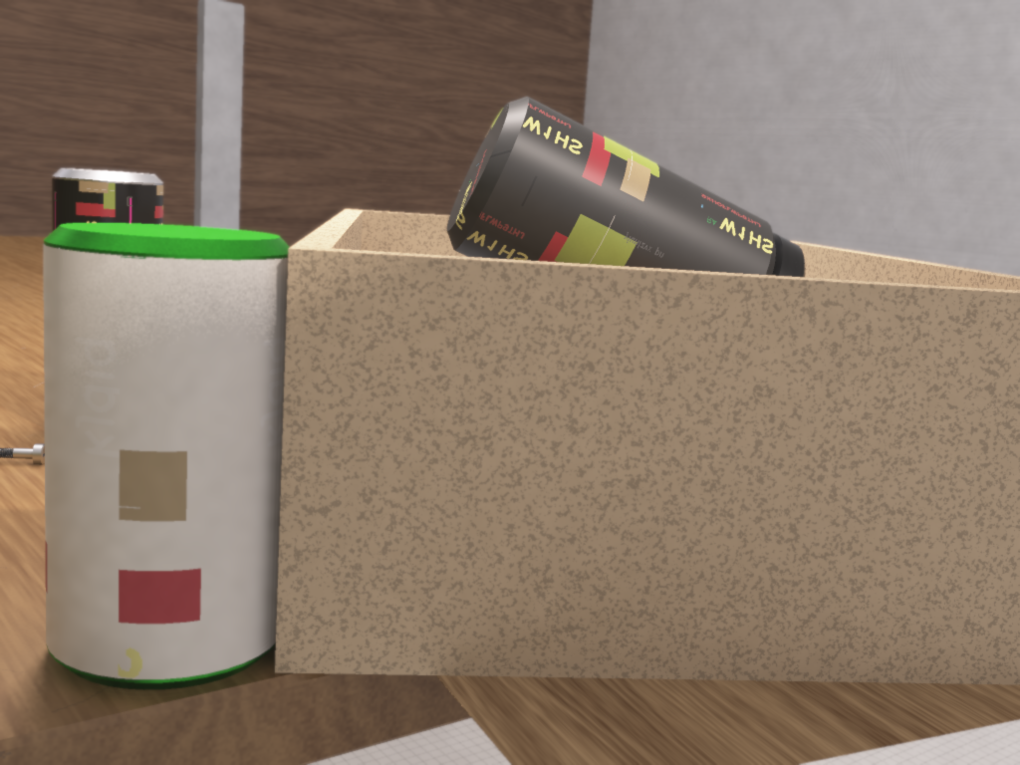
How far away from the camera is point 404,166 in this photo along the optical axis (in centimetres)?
411.9

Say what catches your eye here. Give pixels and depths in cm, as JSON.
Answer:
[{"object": "can", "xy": [162, 450], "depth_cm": 28.1}]

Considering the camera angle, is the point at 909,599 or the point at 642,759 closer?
the point at 642,759

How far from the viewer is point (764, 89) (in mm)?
4068

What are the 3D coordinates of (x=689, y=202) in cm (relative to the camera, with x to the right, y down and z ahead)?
(7.4, -7.4, 45.2)

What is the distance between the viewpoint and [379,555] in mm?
308

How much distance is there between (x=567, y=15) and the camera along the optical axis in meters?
4.554

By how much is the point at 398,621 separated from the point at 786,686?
11.6cm

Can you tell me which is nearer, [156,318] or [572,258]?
[156,318]

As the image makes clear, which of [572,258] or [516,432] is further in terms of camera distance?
[572,258]

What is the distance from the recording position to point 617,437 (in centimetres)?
31.0

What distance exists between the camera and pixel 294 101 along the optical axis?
12.307 ft

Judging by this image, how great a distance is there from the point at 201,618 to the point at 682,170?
13.917ft

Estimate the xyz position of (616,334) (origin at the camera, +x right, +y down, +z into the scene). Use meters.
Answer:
(0.029, -0.013, 0.304)

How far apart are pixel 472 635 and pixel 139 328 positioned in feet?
0.413

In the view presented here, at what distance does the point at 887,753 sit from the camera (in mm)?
2240

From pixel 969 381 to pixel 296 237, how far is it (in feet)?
12.062

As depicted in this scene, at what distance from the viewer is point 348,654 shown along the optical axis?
313 millimetres
